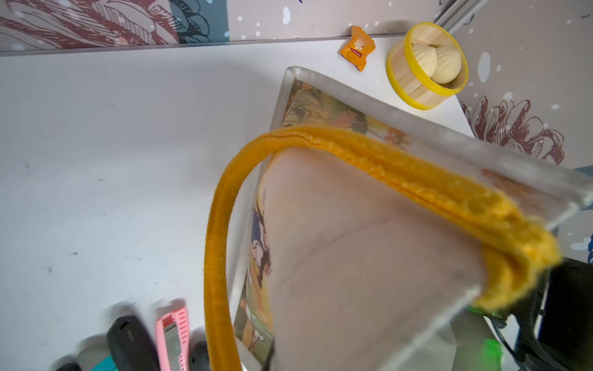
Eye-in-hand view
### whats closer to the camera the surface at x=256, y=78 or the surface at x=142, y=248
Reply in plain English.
The surface at x=142, y=248 sits closer.

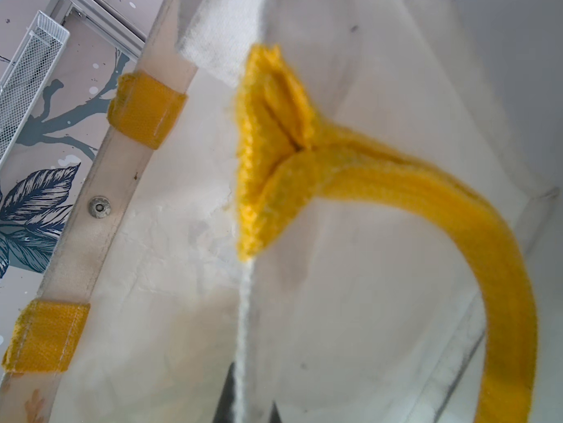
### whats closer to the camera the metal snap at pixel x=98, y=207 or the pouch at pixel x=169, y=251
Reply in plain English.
The metal snap sits closer.

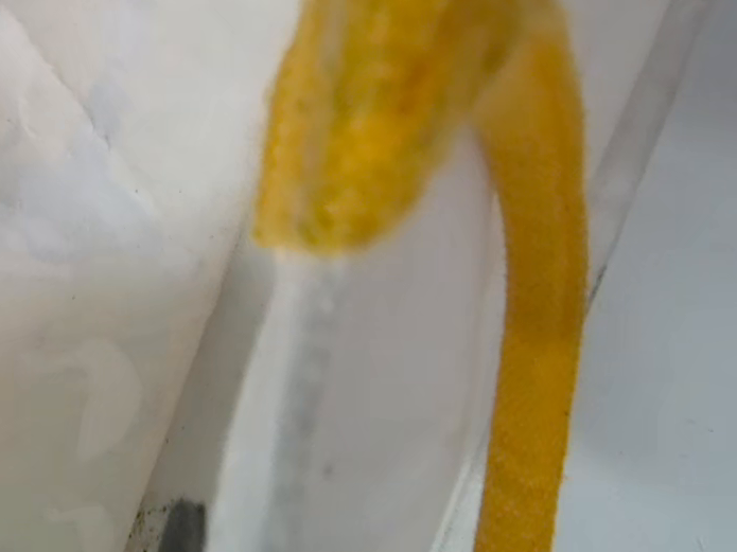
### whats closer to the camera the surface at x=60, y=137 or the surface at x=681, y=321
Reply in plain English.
The surface at x=60, y=137 sits closer.

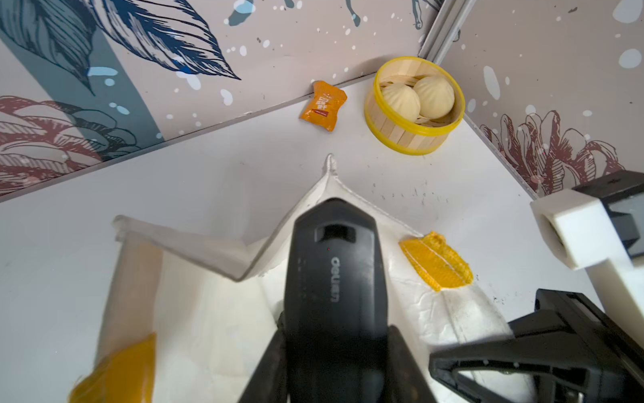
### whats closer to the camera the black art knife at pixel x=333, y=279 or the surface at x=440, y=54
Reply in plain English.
The black art knife at pixel x=333, y=279 sits closer.

